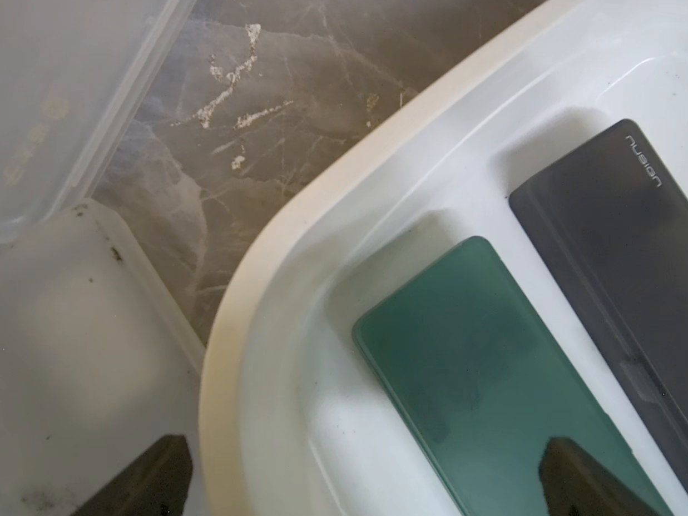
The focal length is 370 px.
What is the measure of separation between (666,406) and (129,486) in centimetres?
20.5

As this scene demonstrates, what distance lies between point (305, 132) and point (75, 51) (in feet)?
0.368

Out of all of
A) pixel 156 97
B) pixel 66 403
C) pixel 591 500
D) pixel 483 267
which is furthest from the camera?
pixel 156 97

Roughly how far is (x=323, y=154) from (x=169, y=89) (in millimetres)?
80

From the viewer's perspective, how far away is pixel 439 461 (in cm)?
14.5

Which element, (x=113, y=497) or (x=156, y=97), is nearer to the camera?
(x=113, y=497)

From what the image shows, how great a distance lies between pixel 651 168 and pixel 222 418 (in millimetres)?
214

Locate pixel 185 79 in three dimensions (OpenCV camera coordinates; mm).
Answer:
(-78, -82, 185)

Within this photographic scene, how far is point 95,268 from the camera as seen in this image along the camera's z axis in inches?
5.56

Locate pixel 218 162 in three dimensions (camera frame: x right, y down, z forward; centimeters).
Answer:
(-5.9, -4.3, 17.9)

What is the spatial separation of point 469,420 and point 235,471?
0.325 feet

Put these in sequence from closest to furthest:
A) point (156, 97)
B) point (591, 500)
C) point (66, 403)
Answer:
point (591, 500) < point (66, 403) < point (156, 97)

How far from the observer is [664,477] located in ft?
0.576

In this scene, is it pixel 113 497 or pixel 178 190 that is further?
pixel 178 190

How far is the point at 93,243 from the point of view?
143mm

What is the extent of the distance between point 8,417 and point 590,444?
8.43 inches

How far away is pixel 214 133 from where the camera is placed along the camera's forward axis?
18.2 centimetres

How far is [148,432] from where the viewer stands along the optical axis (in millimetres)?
132

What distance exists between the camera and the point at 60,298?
138 mm

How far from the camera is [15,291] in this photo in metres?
0.136

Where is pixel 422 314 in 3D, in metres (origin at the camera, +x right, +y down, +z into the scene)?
(0.033, 0.022, 0.153)

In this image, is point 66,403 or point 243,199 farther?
point 243,199

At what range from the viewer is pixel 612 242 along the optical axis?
0.168m
